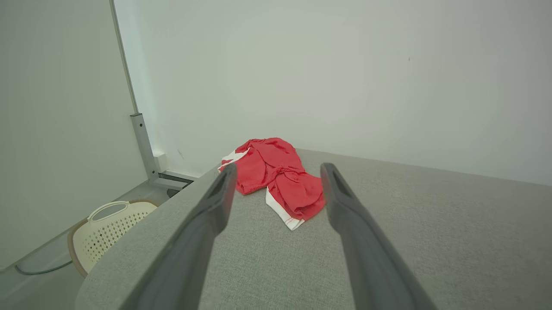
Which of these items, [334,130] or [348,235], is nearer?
[348,235]

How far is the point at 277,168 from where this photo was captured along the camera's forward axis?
0.412 metres

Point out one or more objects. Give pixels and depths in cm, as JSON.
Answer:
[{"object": "garment", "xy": [280, 181], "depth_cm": 38.2}]

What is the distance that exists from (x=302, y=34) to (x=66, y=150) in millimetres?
837

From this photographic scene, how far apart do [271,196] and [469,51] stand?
608mm

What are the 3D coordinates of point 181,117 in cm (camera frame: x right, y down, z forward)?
(-40.4, -20.3, 88.4)

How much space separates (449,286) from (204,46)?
2.864 feet

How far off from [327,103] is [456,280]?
543 millimetres

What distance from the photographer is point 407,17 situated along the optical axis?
0.509m

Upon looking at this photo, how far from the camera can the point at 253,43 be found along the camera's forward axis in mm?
665

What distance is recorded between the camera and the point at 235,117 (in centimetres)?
79.3

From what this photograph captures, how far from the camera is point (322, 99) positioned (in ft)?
2.154

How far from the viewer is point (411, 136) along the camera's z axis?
0.609 m

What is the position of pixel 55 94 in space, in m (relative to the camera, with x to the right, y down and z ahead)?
(-0.674, -0.217, 0.598)

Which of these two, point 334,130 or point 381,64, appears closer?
point 381,64

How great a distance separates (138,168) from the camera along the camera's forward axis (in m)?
0.922

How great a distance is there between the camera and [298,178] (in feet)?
1.318
